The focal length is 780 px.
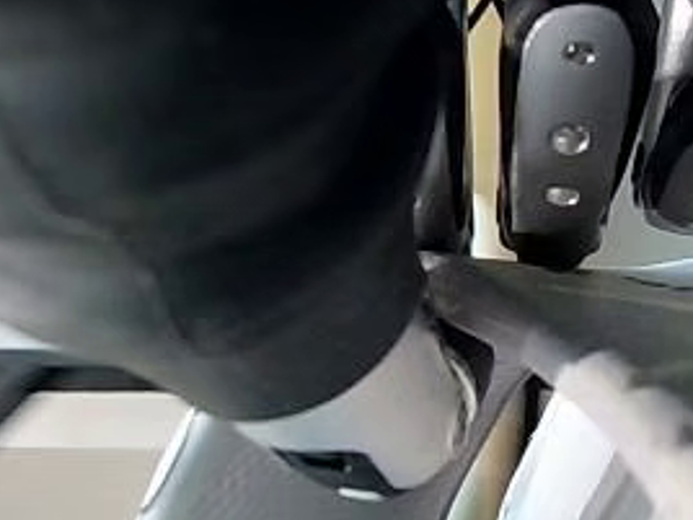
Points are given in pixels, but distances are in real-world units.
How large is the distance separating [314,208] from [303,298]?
0.010m

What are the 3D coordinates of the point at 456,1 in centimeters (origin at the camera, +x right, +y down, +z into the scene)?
(1.0, -2.4, 7.2)

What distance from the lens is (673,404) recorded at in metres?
0.085

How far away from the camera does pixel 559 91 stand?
0.317ft

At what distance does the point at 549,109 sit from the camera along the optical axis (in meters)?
0.099

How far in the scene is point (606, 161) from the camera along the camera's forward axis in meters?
0.108

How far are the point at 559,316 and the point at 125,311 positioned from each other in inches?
2.35

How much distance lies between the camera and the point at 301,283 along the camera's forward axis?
7.0 centimetres

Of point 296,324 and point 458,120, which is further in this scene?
point 458,120

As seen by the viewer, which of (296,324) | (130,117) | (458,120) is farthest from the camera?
(458,120)

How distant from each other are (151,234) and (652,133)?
80 millimetres

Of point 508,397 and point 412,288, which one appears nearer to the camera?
point 412,288

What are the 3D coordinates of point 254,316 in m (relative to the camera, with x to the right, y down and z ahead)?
(-0.008, 0.005, 0.071)

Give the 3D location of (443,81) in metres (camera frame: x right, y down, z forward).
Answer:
(0.010, -0.019, 0.080)

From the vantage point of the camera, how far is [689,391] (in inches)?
3.46

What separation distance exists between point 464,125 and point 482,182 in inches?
1.09

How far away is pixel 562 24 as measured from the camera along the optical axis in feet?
0.288

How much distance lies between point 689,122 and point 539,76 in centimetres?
2.6

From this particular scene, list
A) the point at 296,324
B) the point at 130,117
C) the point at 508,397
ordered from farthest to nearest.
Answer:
the point at 508,397
the point at 296,324
the point at 130,117

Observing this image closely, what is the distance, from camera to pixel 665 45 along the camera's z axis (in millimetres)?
106

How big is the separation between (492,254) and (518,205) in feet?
0.077

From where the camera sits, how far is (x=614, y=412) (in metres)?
0.089

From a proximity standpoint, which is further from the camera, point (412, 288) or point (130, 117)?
point (412, 288)
